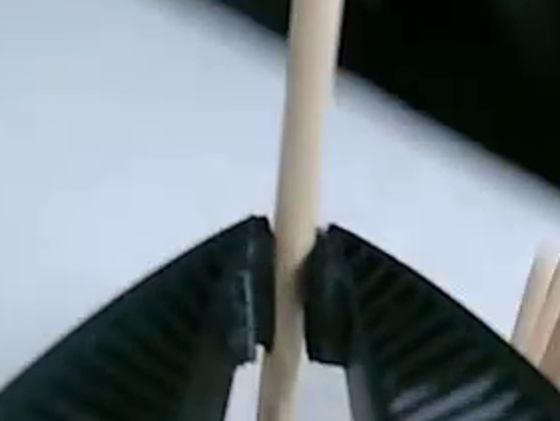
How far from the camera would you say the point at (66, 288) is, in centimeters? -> 43.9
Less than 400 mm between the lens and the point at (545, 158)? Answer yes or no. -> no
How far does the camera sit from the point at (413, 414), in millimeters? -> 94
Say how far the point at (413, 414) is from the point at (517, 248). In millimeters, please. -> 395
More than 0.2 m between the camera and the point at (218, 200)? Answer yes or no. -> yes
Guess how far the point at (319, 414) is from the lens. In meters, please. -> 0.399
